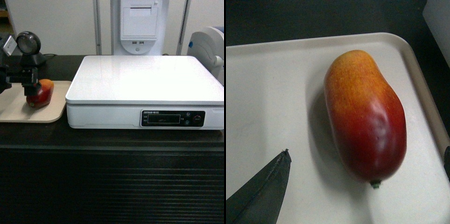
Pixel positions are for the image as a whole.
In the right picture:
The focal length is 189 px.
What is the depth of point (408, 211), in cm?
15.1
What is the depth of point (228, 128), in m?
0.18
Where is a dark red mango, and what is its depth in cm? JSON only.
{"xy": [364, 115], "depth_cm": 12.5}
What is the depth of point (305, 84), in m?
0.20
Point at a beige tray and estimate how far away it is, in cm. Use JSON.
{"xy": [251, 103], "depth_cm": 18.7}
